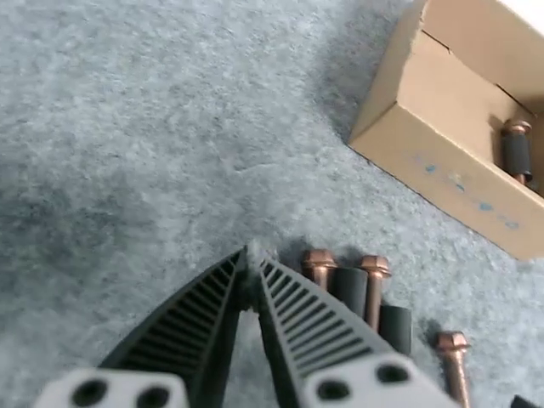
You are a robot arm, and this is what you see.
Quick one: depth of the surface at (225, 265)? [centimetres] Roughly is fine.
12 centimetres
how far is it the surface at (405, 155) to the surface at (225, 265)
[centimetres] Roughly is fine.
15 centimetres
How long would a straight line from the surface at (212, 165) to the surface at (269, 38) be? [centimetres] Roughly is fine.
11 centimetres
